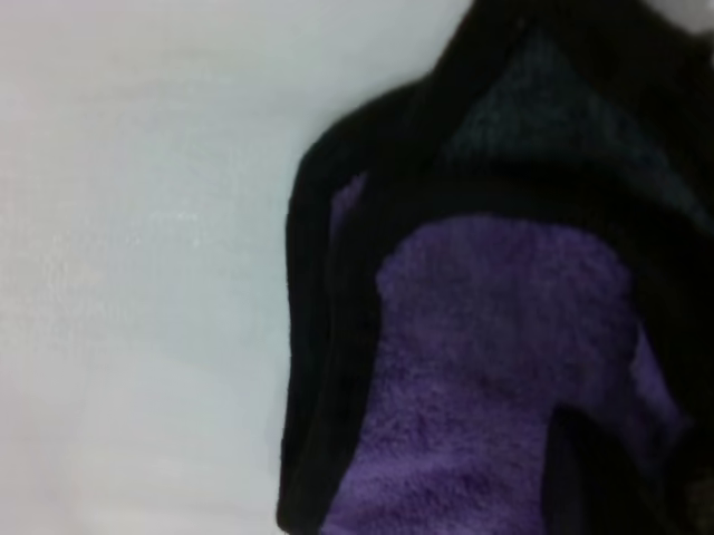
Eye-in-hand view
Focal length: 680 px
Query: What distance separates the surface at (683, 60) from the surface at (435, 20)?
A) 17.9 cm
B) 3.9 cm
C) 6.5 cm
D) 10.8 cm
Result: B
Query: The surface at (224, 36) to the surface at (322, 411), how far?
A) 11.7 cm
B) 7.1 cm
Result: B
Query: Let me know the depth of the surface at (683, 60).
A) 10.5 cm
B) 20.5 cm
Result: A
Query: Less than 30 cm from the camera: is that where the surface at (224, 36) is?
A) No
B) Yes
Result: B
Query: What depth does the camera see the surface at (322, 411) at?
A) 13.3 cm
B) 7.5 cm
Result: A
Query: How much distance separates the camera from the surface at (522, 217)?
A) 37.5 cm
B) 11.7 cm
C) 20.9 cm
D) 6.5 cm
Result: B
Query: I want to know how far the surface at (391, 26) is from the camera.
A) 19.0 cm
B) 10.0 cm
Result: B
